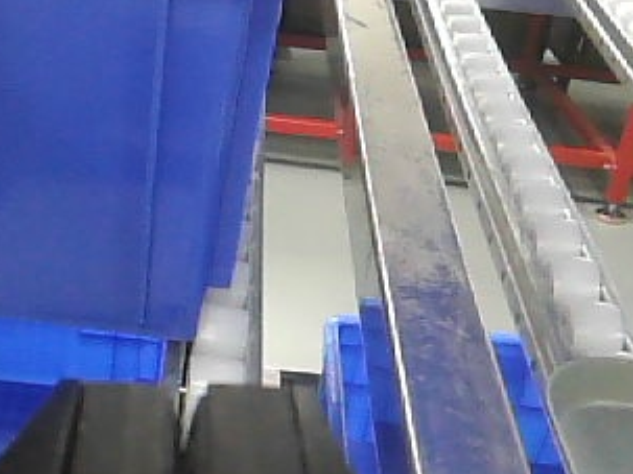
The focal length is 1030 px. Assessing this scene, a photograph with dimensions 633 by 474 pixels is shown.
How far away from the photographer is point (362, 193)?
521mm

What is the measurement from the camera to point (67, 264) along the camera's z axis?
15.03 inches

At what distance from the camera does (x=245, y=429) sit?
10.4cm

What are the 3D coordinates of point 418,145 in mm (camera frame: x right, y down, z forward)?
(54, -50, 572)

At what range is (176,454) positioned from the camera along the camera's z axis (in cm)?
10.1

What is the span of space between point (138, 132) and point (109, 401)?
0.251m

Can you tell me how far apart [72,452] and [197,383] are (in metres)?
0.347

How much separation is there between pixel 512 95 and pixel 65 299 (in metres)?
0.412

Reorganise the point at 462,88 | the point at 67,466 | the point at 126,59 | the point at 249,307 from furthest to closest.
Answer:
the point at 462,88
the point at 249,307
the point at 126,59
the point at 67,466

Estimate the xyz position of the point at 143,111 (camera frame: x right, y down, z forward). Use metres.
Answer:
(-0.059, -0.043, 0.347)

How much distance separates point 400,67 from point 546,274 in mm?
203

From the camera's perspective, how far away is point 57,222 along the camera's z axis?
0.371 metres

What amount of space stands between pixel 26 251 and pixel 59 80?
0.243 ft

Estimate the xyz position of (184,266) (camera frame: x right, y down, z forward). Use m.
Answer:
(-0.049, 0.011, 0.387)

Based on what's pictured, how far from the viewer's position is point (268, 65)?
14.01 inches

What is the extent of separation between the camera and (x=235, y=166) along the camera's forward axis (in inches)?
14.41

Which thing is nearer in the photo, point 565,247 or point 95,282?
point 95,282

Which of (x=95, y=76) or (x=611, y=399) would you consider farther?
(x=611, y=399)

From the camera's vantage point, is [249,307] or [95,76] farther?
[249,307]

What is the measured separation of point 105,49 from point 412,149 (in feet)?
0.861

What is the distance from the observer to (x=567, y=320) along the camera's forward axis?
0.494m

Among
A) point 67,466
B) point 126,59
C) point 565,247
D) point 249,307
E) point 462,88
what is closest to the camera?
point 67,466

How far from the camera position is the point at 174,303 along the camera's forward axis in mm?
400
